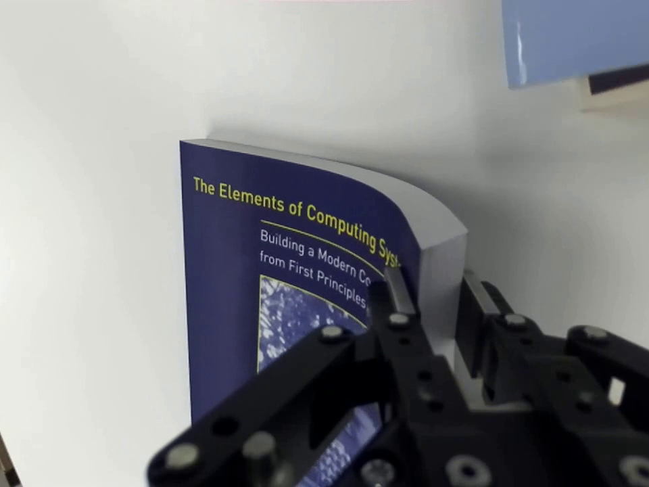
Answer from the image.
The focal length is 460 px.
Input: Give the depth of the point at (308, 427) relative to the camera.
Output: 10.4 centimeters.
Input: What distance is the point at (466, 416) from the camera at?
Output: 8.4 centimeters.
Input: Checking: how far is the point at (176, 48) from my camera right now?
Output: 27.6 centimeters.
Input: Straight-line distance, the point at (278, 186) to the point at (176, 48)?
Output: 12.4 centimeters.
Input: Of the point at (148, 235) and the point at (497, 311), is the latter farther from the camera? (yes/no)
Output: No.
